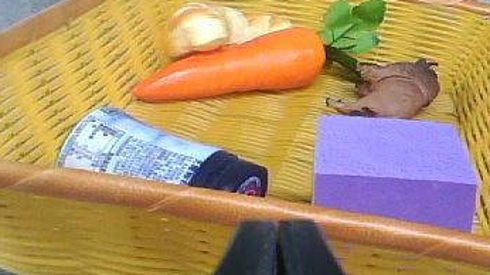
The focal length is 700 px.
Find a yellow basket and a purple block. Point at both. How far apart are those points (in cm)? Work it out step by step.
Yellow basket: pixel (40, 183), depth ≈ 22.1 cm
Purple block: pixel (398, 170), depth ≈ 26.6 cm
Gap in the image plane ≈ 12.1 cm
Depth gap = 26.6 - 22.1 = 4.5 cm
Total distance = sqrt(gap in the image plane^2 + depth gap^2) = sqrt(12.1^2 + 4.5^2) = 12.9 cm
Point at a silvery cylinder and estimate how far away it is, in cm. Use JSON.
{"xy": [156, 155], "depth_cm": 28.6}
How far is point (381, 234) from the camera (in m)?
0.215
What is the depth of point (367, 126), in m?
0.301
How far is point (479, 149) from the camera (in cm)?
41.3
